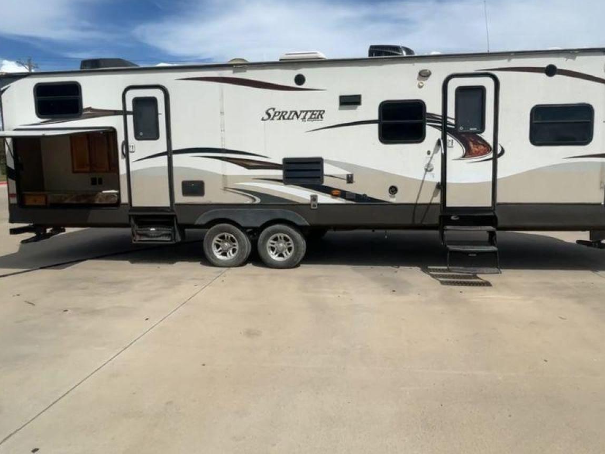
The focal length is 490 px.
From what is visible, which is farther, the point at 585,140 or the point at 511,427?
the point at 585,140

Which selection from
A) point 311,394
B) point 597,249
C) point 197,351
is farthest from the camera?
point 597,249

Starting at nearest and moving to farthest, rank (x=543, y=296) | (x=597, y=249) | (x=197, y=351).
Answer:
1. (x=197, y=351)
2. (x=543, y=296)
3. (x=597, y=249)

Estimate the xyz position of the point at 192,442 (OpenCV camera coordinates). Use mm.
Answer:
(-689, 1363, 3236)

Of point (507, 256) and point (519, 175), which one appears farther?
point (507, 256)

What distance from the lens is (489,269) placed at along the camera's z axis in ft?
23.5

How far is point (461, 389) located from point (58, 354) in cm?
355

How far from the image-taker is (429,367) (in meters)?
4.12

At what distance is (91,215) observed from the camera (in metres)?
7.99

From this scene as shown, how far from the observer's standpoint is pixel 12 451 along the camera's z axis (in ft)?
10.7

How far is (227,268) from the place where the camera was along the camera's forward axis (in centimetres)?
775

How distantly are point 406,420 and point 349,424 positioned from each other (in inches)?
15.7

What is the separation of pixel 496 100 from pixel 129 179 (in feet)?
18.4

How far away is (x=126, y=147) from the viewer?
304 inches

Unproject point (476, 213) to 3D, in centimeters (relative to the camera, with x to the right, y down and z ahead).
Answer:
(252, -20, 685)

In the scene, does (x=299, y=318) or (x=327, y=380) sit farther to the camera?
(x=299, y=318)

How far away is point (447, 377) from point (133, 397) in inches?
96.0

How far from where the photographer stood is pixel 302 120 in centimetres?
721

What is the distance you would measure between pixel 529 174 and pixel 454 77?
1.74 meters

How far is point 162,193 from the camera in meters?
7.75

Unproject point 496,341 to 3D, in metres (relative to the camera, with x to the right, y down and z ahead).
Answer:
(1.88, 1.10, 4.60)

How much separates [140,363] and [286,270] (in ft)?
11.1

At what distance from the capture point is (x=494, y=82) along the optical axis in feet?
21.6
